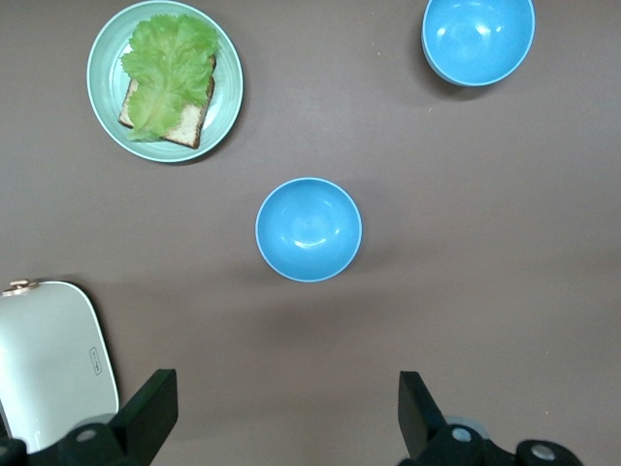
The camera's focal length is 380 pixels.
depth of pixel (38, 415)
41.5 centimeters, roughly.
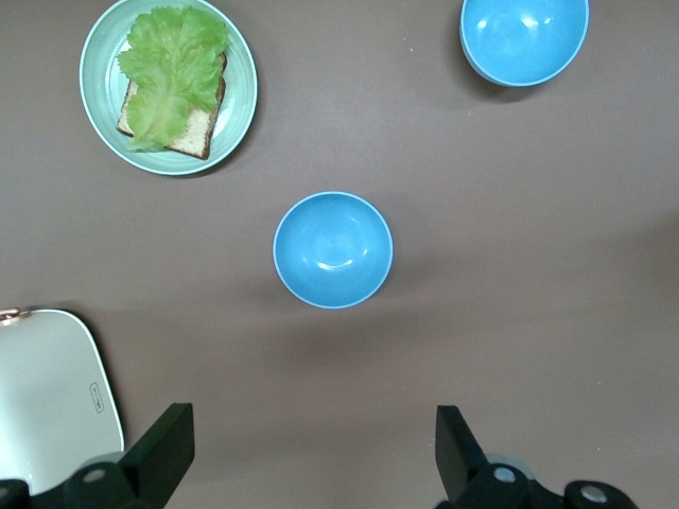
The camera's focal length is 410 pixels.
depth of pixel (575, 204)
51.0 centimeters, roughly.
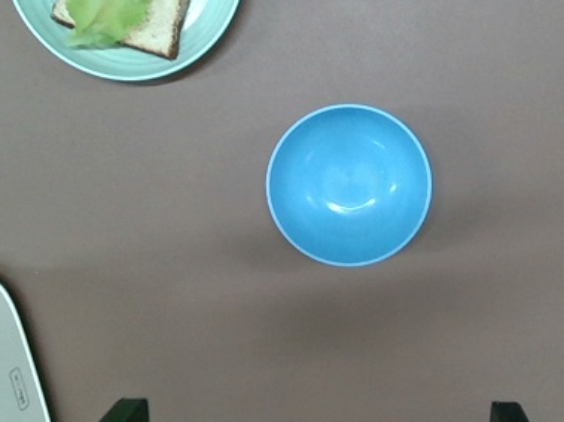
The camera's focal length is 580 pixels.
depth of pixel (255, 239)
54.0 centimeters, roughly.
